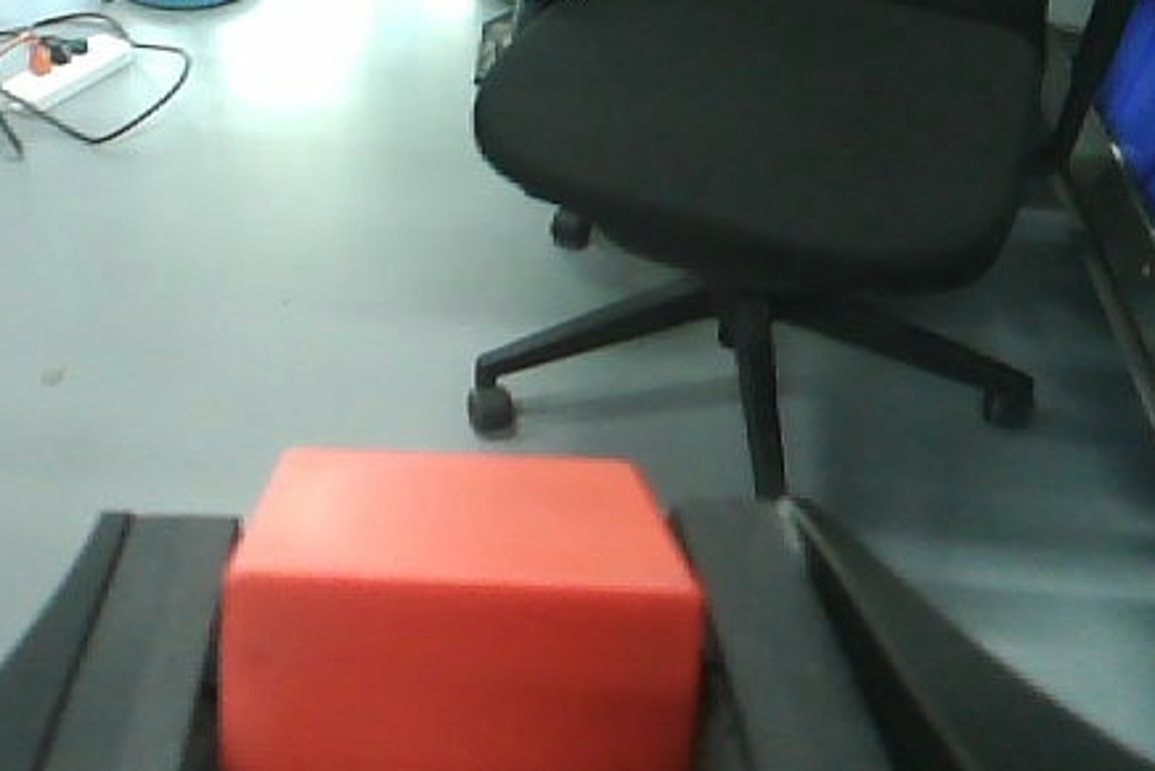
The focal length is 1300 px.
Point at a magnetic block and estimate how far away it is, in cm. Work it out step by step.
Pixel: (467, 631)
Edge pixels: (221, 683), (698, 683)
Size in the image = 698 - 221 = 477 px
Real size ≈ 3.2 cm
Distance = focal length · real size / size in the image = 1300 · 3.2 / 477 = 8.7 cm
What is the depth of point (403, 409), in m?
1.51
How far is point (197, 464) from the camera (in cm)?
145.1
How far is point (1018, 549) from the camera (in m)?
1.34
